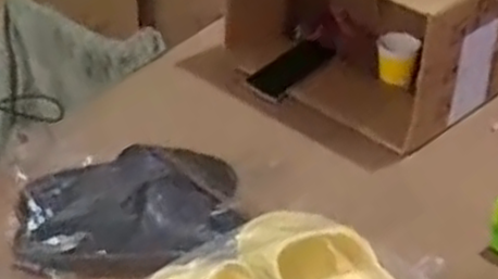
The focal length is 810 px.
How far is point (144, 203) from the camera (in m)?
0.964
